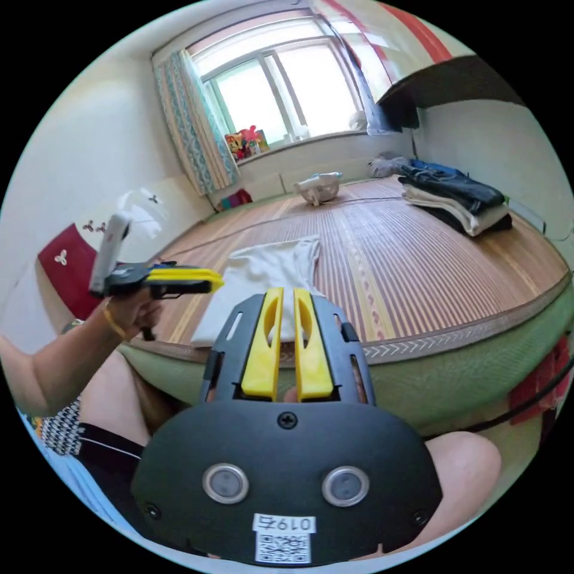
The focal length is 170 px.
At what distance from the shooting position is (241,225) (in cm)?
138.3

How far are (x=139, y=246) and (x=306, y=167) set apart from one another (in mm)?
2476

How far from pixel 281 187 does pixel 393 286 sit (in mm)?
2588

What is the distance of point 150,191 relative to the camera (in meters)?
1.506

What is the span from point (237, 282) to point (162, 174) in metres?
2.573

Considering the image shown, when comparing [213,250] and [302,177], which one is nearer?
[213,250]

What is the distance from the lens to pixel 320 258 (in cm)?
60.6

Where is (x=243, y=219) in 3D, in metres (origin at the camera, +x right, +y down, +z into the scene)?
(-0.457, -0.753, 1.616)

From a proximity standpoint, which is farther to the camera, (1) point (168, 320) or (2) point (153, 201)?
(2) point (153, 201)

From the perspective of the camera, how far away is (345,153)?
1.900 meters

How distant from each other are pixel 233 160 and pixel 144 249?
187.8 centimetres

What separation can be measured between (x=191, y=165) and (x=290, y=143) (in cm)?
166.5

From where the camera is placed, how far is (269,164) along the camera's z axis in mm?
2170

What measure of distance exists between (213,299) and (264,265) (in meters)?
0.242

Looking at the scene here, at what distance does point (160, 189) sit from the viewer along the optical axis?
1.660m

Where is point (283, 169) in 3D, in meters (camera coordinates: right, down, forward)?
(-0.061, -1.883, 2.195)

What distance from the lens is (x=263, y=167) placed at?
2207 millimetres

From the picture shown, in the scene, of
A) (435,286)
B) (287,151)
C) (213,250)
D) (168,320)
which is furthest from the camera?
(287,151)

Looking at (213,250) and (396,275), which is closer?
(396,275)

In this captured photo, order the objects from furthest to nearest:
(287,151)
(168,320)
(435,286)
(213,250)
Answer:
(287,151) → (213,250) → (168,320) → (435,286)

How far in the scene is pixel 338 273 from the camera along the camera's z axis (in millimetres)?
510

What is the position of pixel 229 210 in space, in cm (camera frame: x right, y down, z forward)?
(-92.7, -131.1, 245.1)

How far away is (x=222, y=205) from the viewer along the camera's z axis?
264.9cm
